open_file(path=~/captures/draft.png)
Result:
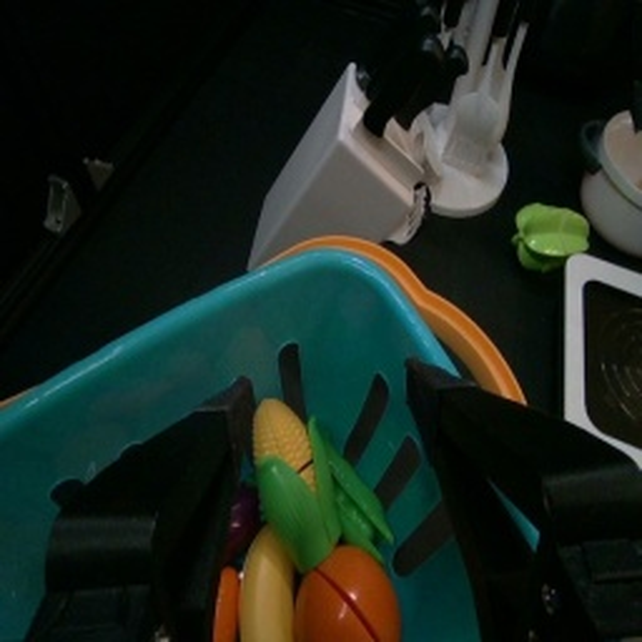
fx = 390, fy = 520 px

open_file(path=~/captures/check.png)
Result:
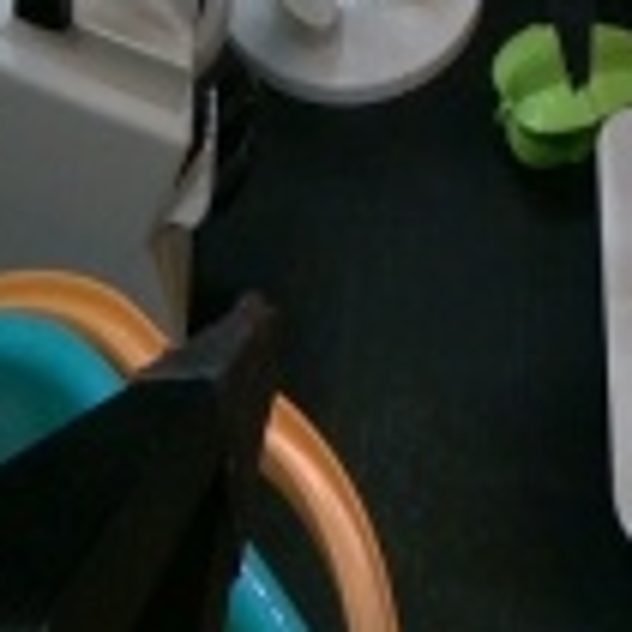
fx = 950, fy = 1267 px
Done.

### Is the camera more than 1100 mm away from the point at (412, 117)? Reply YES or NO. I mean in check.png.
NO

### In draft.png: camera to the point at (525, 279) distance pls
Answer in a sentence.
The camera depth at the point at (525, 279) is 374 mm.

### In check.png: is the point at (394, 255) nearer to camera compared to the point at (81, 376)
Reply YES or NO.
NO

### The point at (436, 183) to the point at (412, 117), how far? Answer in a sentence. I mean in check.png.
The point at (436, 183) and the point at (412, 117) are 32 mm apart.

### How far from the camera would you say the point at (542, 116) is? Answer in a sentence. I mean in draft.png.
The point at (542, 116) lies at roughly 480 mm from the camera.

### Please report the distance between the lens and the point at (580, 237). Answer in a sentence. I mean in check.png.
The depth of the point at (580, 237) is 390 mm.

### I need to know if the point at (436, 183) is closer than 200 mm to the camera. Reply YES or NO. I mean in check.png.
NO

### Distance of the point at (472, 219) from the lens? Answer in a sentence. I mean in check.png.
The estimated depth of the point at (472, 219) from the camera is 400 mm.

